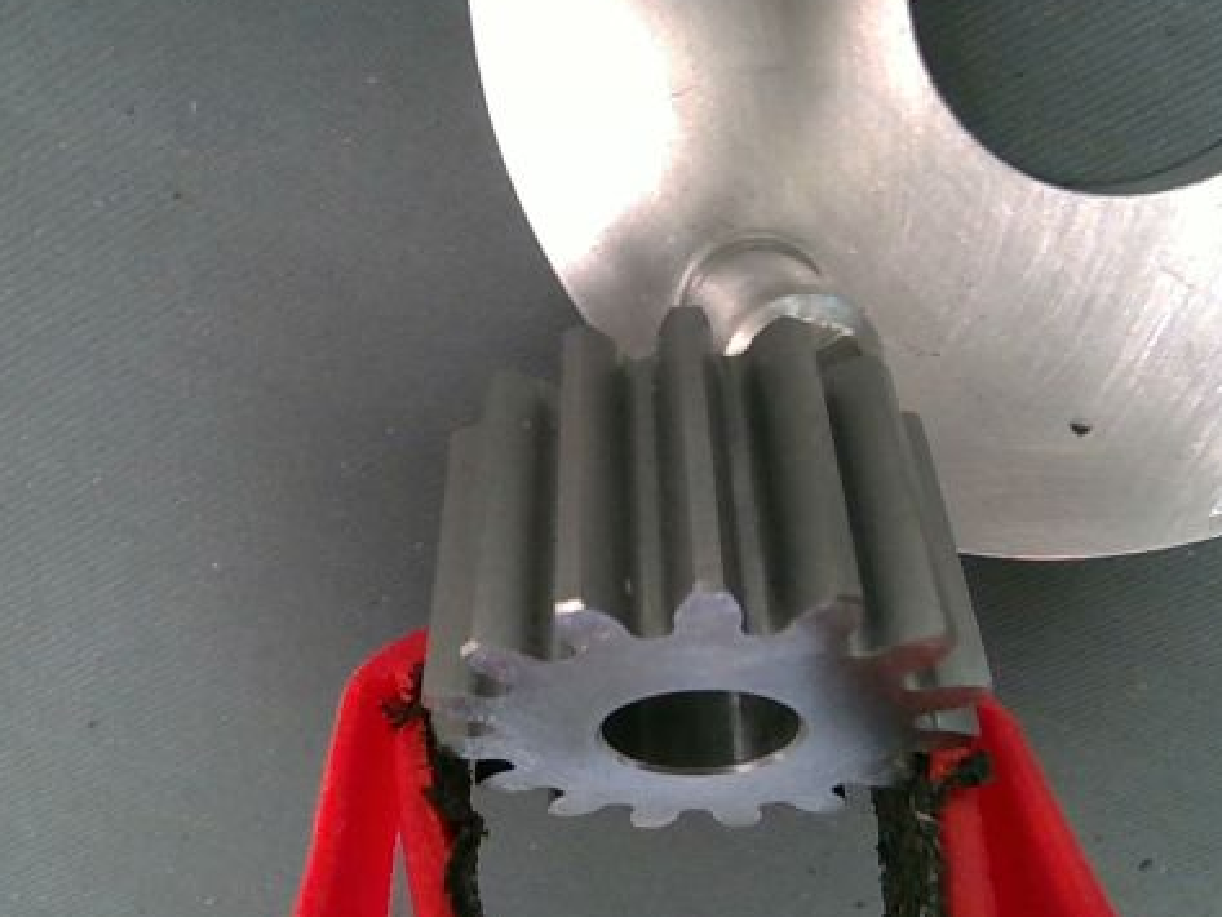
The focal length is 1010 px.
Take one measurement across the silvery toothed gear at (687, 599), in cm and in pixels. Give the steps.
Physical size ≈ 4.2 cm
Opposite edges: (637, 359), (734, 822)
Size in the image = √((734 - 637)² + (822 - 359)²) = 473 px
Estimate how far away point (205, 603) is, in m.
0.128
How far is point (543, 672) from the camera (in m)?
0.071
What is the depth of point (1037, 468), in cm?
11.6
